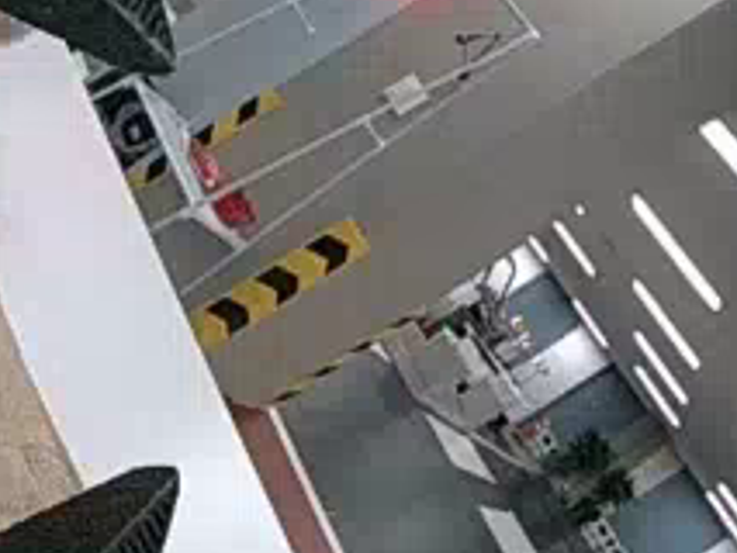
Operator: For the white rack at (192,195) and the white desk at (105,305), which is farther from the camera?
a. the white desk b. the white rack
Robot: b
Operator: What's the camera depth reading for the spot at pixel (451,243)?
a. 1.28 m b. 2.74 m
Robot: b
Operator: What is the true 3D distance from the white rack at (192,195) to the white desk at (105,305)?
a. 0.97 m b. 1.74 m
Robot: b
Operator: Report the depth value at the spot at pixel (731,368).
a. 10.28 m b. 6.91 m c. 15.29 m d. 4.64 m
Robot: b
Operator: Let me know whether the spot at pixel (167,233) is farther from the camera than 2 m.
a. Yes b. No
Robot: a
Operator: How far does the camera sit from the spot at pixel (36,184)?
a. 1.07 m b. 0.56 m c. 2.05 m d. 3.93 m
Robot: b
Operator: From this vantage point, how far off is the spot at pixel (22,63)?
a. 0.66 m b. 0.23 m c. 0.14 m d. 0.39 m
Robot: a
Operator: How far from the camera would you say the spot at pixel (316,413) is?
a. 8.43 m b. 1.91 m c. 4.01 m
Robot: c
